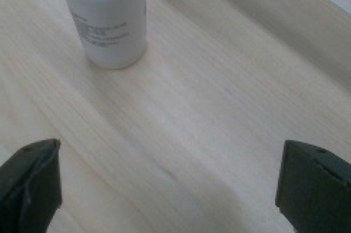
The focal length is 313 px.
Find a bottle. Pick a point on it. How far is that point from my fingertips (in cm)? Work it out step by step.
Where the fingertips would meet: pixel (164, 153), depth ≈ 11.2 cm
Bottle: pixel (105, 13), depth ≈ 10.9 cm
Forward = object depth - fingertip depth = 10.9 - 11.2 = -0.3 cm
Right of the fingertips ≈ -2.1 cm
Down from the fingertips ≈ -5.0 cm
Total distance = sqrt(forward^2 + right^2 + down^2) = sqrt((-0.3)^2 + (-2.1)^2 + (-5.0)^2) = 5.4 cm
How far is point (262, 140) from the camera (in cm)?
13.7
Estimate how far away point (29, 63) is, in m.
0.15
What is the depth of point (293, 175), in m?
0.09
